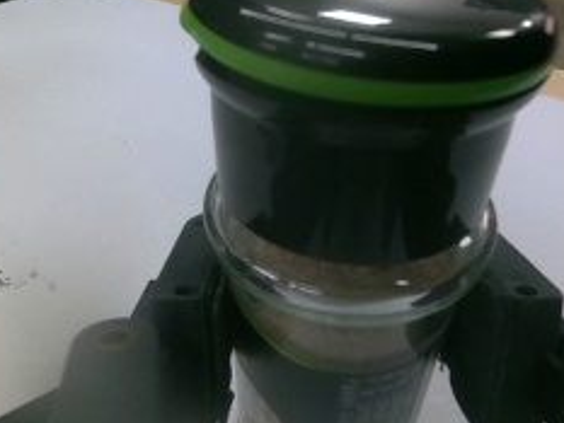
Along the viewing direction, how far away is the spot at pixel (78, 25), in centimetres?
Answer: Close to 47.4 cm.
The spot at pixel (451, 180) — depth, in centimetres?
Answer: Somewhere near 5.5 cm.
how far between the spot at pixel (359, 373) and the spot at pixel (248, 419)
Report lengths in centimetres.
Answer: I get 3.1 cm.
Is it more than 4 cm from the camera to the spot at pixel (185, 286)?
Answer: Yep.
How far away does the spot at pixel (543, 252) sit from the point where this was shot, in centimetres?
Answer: 22.8 cm.
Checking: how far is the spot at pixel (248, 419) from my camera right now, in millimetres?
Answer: 92 mm.
